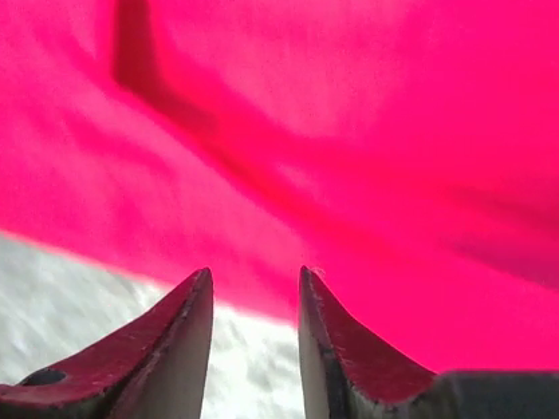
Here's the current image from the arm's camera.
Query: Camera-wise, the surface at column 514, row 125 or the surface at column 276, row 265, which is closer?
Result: The surface at column 514, row 125
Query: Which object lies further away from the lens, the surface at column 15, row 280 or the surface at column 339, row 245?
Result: The surface at column 15, row 280
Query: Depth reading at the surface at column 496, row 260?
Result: Around 18.6 centimetres
